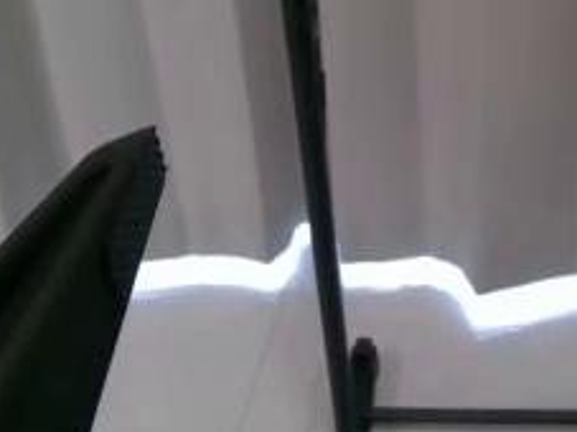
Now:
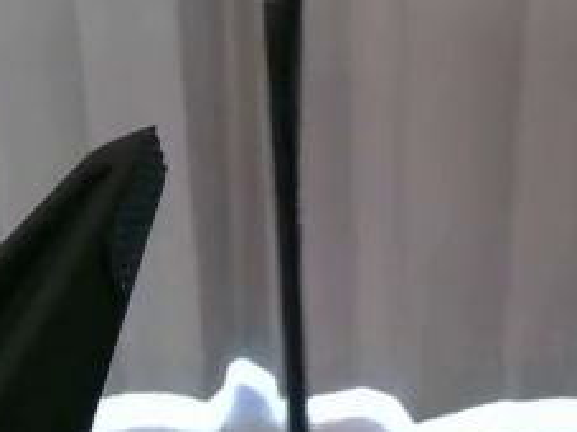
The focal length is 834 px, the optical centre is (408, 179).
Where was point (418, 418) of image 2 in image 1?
[481, 289]
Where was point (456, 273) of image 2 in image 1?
[525, 138]
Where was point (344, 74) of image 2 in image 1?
out of view
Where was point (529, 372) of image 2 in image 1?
out of view
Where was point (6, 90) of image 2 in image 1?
out of view
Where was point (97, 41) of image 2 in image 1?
out of view
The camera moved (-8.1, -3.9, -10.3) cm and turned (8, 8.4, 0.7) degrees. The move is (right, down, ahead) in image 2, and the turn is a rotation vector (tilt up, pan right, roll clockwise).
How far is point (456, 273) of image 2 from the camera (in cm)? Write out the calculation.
Match in image 1: (525, 138)
Lens distortion: small
With the camera's turn undone = (525, 138) rotated by (-8, -8.4, -0.7) degrees = (402, 254)
Parallax in x = 402 - 456 = -54 px
Pixels from centre = 402 - 408 = -6 px
Depth = (focal length * move right - pixels from centre * move ahead) / parallax = (834 * (-8.1) - (-6) * (-10.3)) / (-54) = (-6755.4 - 61.8) / (-54) = -6817.2 / (-54) = 126.2 cm
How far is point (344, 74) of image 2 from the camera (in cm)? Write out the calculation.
Match in image 1: out of view, so can't triangulate
Estimated depth: about 118.5 cm
